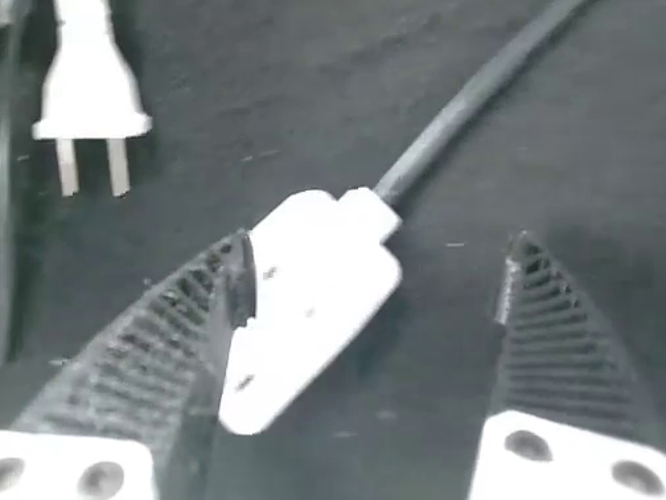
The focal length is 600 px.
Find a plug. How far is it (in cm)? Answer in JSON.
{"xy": [91, 95], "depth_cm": 14.2}
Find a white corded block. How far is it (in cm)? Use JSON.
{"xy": [329, 271], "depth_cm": 13.0}
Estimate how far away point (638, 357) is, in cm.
13.3
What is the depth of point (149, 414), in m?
0.083
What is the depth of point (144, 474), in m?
0.071
